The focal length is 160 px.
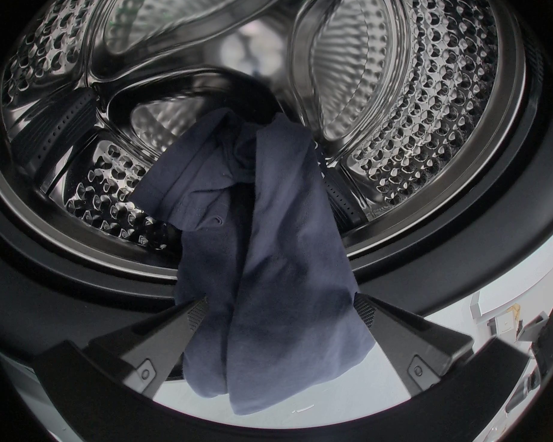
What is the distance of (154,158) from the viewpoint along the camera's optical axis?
0.227 meters

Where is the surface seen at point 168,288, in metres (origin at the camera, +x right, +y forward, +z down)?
(-0.079, 0.096, 0.050)

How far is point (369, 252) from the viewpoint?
0.133 m

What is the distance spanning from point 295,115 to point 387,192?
204 mm

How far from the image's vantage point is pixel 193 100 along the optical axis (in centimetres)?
17.2

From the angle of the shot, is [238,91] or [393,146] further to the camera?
[393,146]

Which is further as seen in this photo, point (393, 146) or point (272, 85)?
point (393, 146)

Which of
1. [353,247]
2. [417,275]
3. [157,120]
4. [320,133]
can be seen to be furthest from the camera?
[320,133]

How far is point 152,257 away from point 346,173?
33.9 centimetres

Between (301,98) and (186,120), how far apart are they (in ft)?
0.597

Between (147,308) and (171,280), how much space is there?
1.09 inches

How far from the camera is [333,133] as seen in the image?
270mm

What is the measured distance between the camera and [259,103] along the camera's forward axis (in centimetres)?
19.3

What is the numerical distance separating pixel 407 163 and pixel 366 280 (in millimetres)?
213

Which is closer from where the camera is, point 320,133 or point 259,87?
point 259,87

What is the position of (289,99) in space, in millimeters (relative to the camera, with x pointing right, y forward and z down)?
(18, 190, -177)

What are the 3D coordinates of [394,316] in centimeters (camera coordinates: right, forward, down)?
(5.7, 5.7, 4.6)

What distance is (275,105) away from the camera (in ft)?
0.651

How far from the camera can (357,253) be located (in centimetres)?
13.7

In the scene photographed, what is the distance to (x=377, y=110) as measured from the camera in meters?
0.224

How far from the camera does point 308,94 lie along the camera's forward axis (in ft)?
0.615

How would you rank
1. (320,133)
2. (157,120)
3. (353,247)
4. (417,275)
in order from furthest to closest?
1. (320,133)
2. (157,120)
3. (353,247)
4. (417,275)

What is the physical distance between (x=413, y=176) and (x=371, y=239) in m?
0.166
